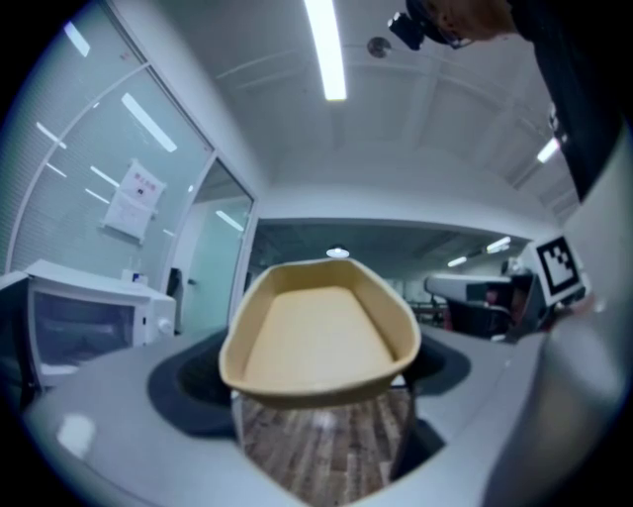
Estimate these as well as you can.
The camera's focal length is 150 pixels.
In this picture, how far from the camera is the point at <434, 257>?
Maybe 5522 mm.
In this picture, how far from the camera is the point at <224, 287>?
Maybe 1630 mm.
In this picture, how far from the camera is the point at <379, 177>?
Maybe 2071 mm.
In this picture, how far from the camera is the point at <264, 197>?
Maybe 2248 mm.
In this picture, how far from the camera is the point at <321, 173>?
Maybe 2235 mm.
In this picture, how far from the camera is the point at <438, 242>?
Maybe 4600 mm.
